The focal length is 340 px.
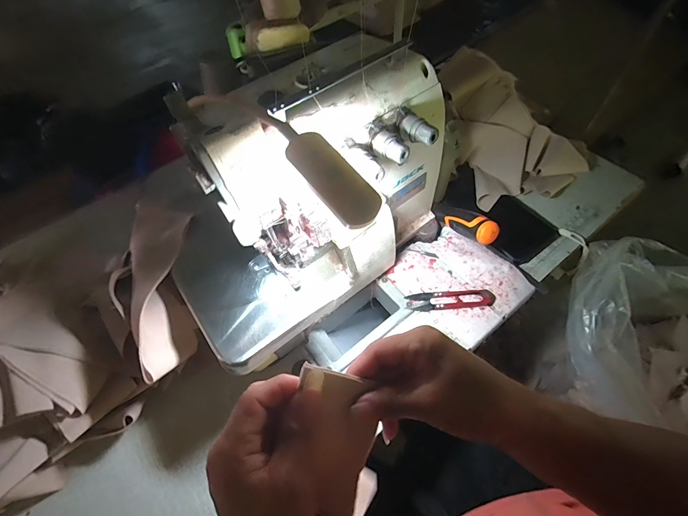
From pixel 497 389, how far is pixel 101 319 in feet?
1.245

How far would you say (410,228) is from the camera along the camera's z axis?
0.462m

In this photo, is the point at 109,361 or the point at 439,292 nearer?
the point at 109,361

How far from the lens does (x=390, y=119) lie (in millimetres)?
310

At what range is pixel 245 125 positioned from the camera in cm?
24.2

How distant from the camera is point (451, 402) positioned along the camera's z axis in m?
0.202

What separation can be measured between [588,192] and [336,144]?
406 millimetres

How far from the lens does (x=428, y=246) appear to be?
0.465 metres

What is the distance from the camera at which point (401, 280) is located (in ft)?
1.434

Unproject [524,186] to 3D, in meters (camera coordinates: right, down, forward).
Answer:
(0.261, -0.103, 0.492)

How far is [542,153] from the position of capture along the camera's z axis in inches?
19.78

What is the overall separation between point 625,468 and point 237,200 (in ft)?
1.033

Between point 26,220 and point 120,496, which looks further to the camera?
point 26,220

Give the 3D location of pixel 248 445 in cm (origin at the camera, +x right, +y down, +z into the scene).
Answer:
(-5.1, 10.0, 18.1)

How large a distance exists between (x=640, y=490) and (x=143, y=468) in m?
0.414

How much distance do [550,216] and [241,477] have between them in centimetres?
48.7

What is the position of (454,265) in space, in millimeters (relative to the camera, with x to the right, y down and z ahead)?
(143, 9, 440)

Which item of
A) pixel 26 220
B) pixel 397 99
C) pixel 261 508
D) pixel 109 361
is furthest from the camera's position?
pixel 26 220

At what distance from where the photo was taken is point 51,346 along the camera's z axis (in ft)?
1.094

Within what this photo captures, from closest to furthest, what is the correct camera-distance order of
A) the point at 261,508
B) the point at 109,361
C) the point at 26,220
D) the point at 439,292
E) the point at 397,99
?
the point at 261,508, the point at 397,99, the point at 109,361, the point at 439,292, the point at 26,220

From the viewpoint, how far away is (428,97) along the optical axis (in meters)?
0.326

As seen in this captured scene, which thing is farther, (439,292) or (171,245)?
(439,292)

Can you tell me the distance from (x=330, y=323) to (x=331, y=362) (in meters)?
0.061
